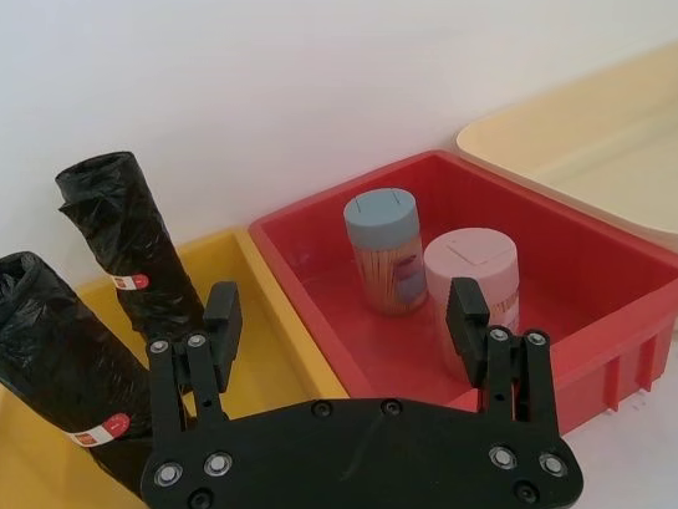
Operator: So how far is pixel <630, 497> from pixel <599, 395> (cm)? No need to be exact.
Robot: 5
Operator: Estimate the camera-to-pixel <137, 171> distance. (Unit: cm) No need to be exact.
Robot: 28
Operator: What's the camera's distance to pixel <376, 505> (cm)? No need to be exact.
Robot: 10
